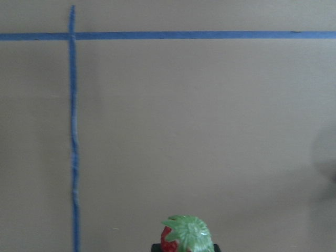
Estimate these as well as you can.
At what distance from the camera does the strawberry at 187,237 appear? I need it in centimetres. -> 15.3 cm
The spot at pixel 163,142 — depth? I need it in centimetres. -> 34.3 cm
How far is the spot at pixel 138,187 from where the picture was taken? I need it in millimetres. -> 349 mm
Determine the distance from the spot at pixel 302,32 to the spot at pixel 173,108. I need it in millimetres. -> 203 mm
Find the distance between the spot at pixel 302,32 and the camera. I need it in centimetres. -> 33.2 cm
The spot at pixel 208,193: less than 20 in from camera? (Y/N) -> Y
